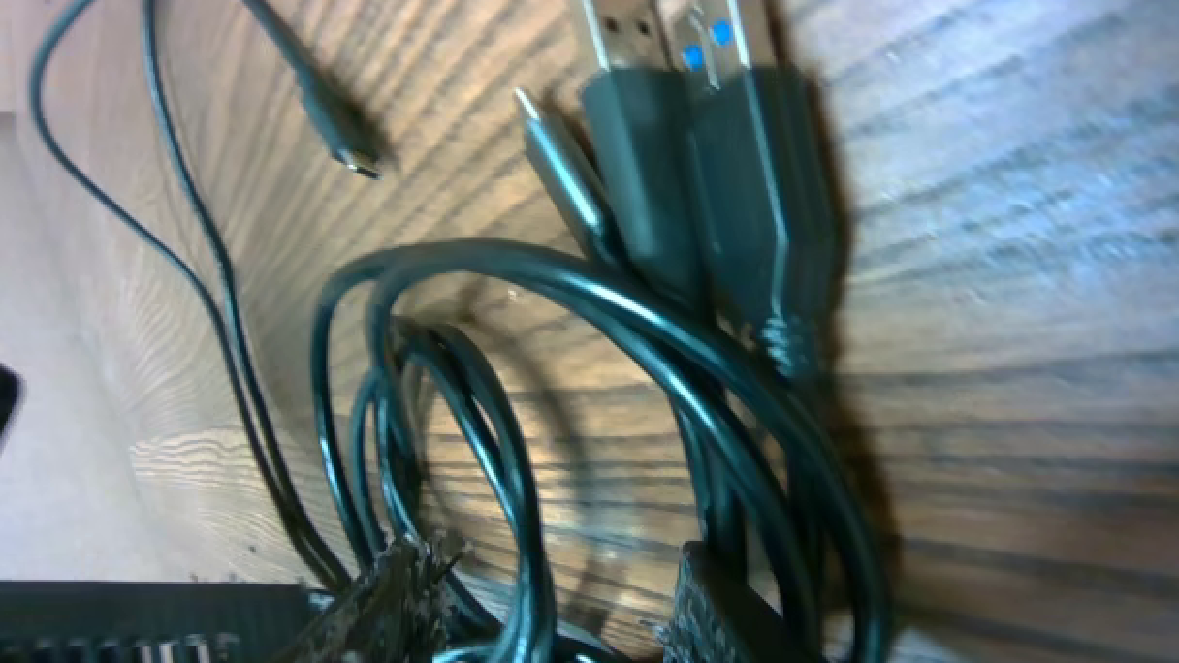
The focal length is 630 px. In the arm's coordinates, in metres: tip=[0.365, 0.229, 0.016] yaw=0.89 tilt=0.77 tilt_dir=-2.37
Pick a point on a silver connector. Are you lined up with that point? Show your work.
Silver connector: pixel (619, 26)
Spot straight below the gripper: (667, 498)
Gap right in the image ≈ -0.009 m
Gap up in the image ≈ 0.076 m
Image right, in the arm's axes = (cos(yaw), sin(yaw)) = (cos(0.89), sin(0.89)) = (0.629, 0.777)
Image up, in the arm's axes = (-sin(yaw), cos(yaw)) = (-0.777, 0.629)
Move = gap right × image right + gap up × image up = -0.009 × (0.629, 0.777) + 0.076 × (-0.777, 0.629) = (-0.065, 0.041) m
Goal = tip + move = (0.365, 0.229) + (-0.065, 0.041) = (0.300, 0.270) m
Length of the move = √((-0.065)² + 0.041²) = 0.077 m
Lined up (within 0.02 m)? 0.077 ≥ 0.02, so no
